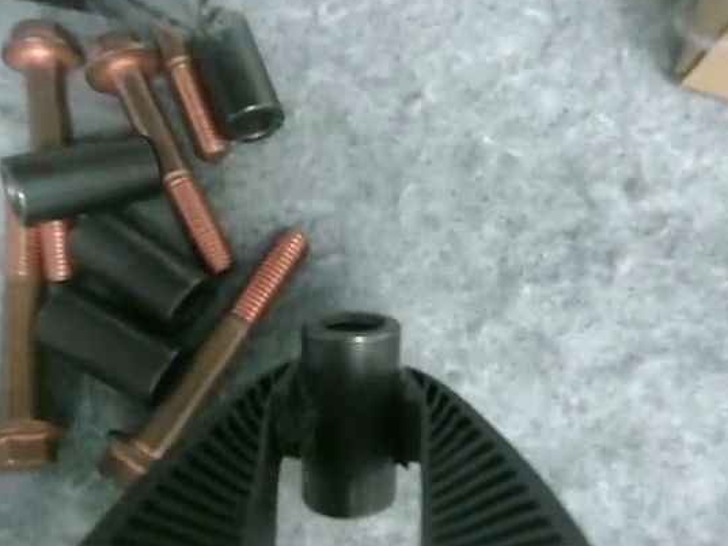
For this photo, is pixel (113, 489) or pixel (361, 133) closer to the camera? pixel (113, 489)
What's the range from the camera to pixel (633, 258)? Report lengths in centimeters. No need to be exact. roughly 16 cm
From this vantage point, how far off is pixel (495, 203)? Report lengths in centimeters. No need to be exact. roughly 17 cm
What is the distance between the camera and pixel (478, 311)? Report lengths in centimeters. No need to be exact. roughly 16 cm
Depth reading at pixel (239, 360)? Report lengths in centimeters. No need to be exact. roughly 16 cm
